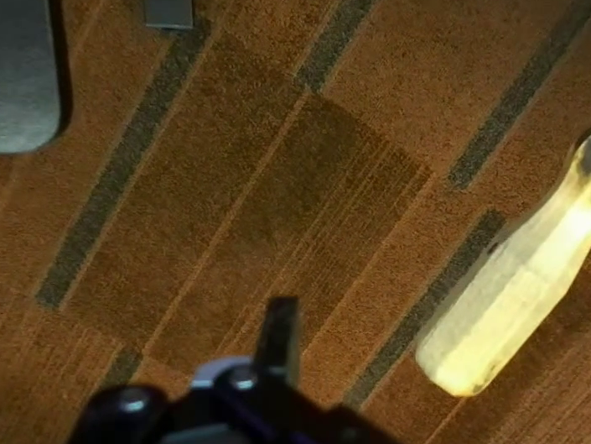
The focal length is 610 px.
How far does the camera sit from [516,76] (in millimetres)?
1037

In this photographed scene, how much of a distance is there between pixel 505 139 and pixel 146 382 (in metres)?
0.842

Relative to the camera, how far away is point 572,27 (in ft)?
3.311

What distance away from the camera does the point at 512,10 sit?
1.003m

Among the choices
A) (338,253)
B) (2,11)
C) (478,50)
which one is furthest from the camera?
(338,253)

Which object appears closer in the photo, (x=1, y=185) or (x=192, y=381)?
(x=1, y=185)

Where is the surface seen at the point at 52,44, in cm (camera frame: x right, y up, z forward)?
(-9.4, 6.9, 25.3)

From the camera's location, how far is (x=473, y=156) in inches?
42.75

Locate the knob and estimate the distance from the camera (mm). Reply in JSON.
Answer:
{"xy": [510, 300], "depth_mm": 235}

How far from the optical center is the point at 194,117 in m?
1.072

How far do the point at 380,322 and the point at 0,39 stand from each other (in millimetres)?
1027

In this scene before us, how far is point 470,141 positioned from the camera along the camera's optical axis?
1.077m

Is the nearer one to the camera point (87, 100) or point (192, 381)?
point (87, 100)

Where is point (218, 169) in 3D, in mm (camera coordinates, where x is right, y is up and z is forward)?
(-133, 92, 1102)

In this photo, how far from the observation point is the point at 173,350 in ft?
4.036

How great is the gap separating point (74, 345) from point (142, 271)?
0.215 m

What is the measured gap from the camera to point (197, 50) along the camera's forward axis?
103.6 cm

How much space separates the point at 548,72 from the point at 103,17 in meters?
0.738
